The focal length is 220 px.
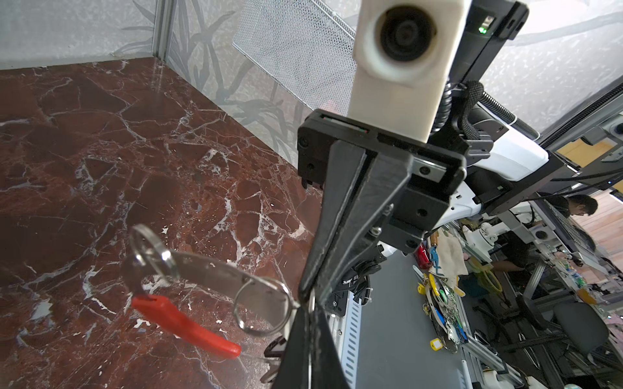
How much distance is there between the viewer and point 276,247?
0.497 m

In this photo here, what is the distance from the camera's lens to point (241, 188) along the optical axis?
0.543 metres

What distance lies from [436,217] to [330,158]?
0.254ft

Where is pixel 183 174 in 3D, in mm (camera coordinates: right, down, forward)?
(-276, -39, 474)

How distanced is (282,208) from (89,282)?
14.56 inches

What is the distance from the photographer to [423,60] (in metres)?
0.085

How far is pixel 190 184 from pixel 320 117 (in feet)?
1.378

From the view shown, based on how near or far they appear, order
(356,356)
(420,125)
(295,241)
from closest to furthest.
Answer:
(420,125)
(356,356)
(295,241)

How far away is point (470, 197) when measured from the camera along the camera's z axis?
1.275 ft

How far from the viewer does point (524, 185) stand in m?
0.337

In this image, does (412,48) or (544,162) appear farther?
(544,162)

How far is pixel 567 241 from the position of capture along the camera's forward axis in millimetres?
481

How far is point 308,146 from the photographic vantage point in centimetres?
14.4

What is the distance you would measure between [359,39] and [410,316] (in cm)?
69.1

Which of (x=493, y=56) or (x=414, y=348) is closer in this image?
(x=493, y=56)

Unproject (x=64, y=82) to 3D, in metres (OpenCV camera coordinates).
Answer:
(-0.500, -0.211, 0.444)

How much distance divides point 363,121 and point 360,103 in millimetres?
12

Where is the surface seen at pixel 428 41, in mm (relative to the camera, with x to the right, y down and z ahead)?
(43, -52, 80)

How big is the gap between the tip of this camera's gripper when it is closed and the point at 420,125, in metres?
0.108

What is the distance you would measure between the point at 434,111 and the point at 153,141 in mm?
554

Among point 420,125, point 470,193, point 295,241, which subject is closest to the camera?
point 420,125

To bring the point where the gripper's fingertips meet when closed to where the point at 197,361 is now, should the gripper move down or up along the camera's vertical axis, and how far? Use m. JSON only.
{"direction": "down", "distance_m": 0.171}

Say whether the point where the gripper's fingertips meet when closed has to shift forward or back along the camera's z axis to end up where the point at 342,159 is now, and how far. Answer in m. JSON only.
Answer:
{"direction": "forward", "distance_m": 0.027}

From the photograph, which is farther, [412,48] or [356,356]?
[356,356]

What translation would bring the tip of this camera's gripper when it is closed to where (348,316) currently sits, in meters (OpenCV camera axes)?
(0.087, 0.207, 0.396)

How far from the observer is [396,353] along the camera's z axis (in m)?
0.505

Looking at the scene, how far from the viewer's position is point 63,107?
1.354 ft
